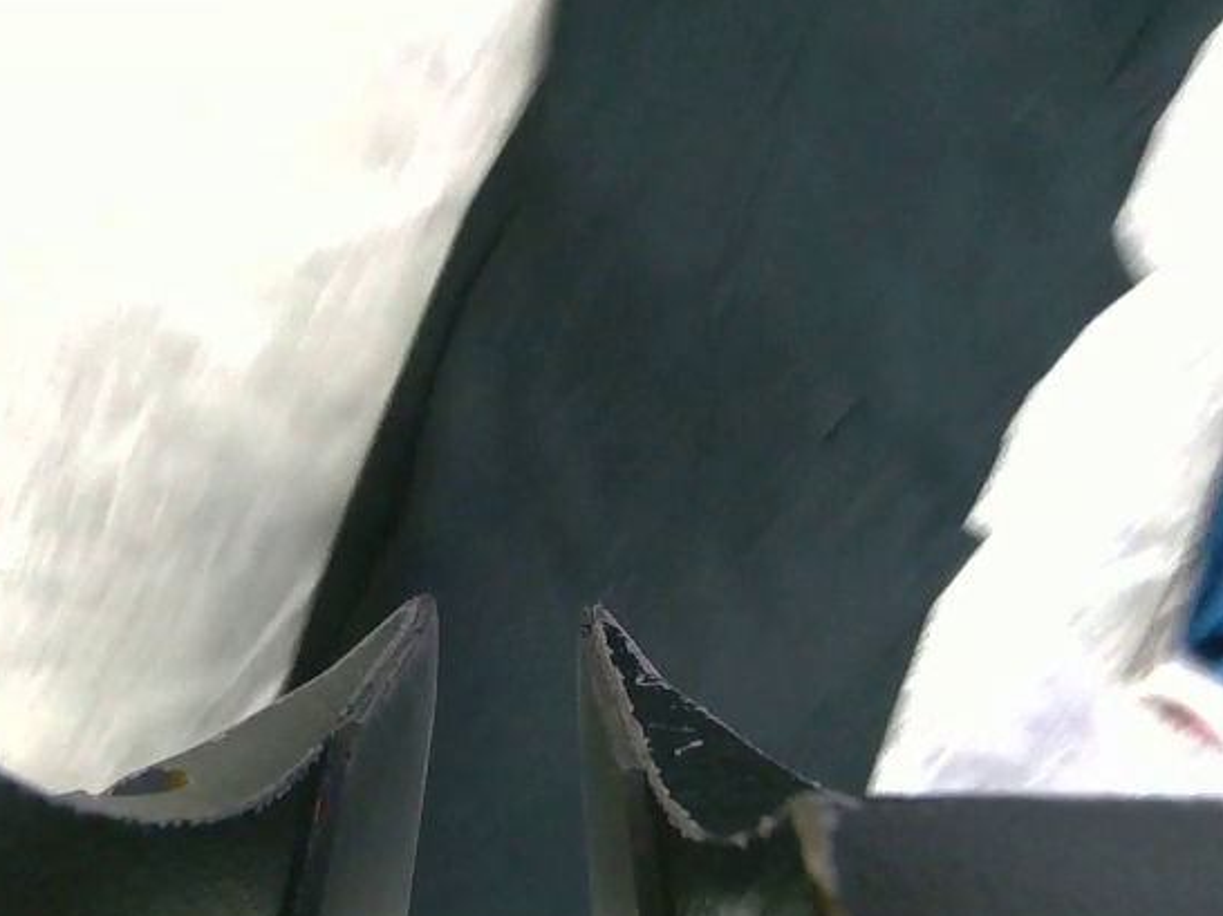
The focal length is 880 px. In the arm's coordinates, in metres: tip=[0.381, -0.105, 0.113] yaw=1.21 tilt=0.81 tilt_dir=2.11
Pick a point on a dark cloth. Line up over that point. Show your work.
Dark cloth: pixel (769, 381)
Where the gripper would land: (315, 502)
Offset right in the picture ~ 0.151 m
Offset up in the picture ~ 0.024 m
Picture right, in the arm's axes = (cos(yaw), sin(yaw)) = (cos(1.21), sin(1.21)) = (0.353, 0.936)
Picture up, in the arm's axes = (-sin(yaw), cos(yaw)) = (-0.936, 0.353)
Move = offset right * picture right + offset up * picture up = 0.151 * (0.353, 0.936) + 0.024 * (-0.936, 0.353) = (0.031, 0.150) m
Goal = tip + move = (0.381, -0.105) + (0.031, 0.150) = (0.412, 0.045) m
Distance to move = sqrt(0.031**2 + 0.150**2) = 0.153 m
Lined up before moving (within 0.02 m)? 0.153 >= 0.02, so no
